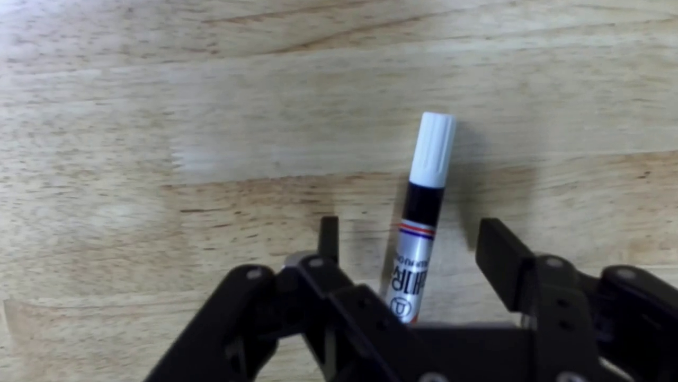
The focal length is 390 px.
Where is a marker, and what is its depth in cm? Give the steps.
Pixel: (427, 173)
Edge pixels: (402, 213), (437, 220)
Size in the image = √((437 - 402)² + (220 - 213)²) = 36 px
Actual size ≈ 1.4 cm
Depth = focal length × actual size / size in the image = 390 × 1.4 / 36 = 15.2 cm
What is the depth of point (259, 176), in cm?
16.9
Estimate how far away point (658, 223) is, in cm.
16.9
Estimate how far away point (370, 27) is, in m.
0.152
